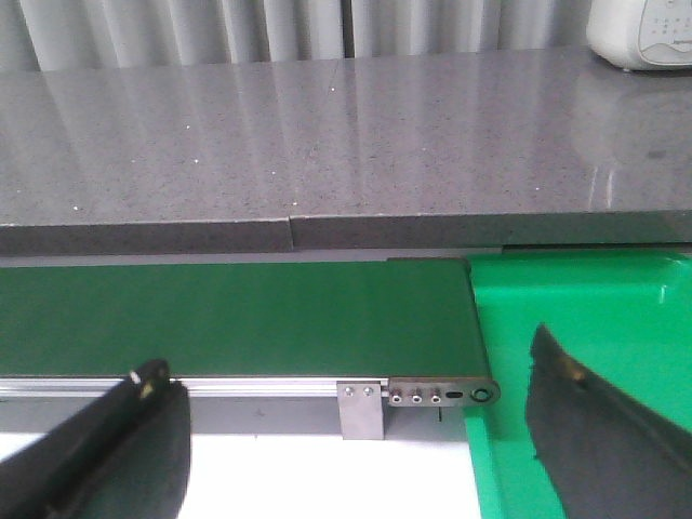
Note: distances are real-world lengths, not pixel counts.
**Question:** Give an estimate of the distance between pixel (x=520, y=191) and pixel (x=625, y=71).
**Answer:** Approximately 47.6 cm.

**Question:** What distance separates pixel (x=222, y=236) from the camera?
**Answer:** That's 57.2 cm.

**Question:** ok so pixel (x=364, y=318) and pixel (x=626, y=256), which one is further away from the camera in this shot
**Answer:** Looks like pixel (x=626, y=256).

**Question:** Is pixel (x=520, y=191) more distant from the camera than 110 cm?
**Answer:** No

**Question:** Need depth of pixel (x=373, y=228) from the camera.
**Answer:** 55.7 cm, roughly.

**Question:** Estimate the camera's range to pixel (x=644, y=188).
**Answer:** Maybe 55.4 cm.

